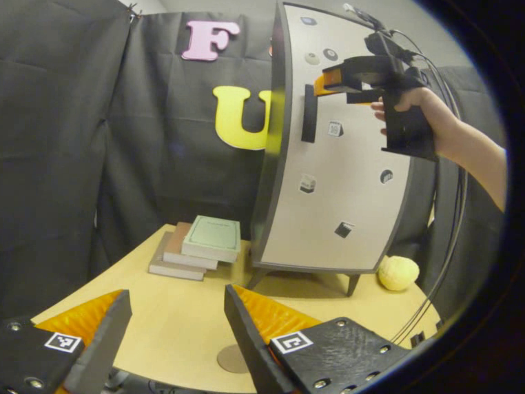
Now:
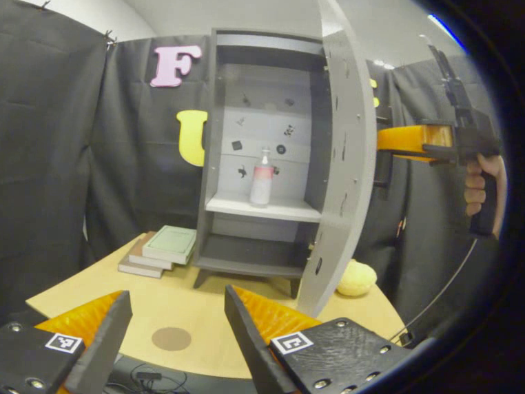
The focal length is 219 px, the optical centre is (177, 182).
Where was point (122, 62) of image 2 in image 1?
[148, 34]
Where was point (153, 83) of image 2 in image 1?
[185, 55]
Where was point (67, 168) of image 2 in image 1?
[80, 145]
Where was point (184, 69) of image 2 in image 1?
[221, 44]
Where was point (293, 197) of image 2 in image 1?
hidden
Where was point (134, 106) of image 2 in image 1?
[162, 78]
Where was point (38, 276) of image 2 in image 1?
[41, 276]
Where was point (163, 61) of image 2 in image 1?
[197, 35]
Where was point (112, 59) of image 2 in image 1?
[137, 30]
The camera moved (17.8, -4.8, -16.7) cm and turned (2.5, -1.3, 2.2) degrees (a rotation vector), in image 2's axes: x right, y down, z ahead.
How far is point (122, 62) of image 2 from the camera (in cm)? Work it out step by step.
Same point in image 1: (148, 34)
Lens distortion: too large to triangulate
Depth ≈ 122.5 cm
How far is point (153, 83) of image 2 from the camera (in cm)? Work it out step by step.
Same point in image 1: (185, 55)
Lens distortion: too large to triangulate
Depth ≈ 118.4 cm
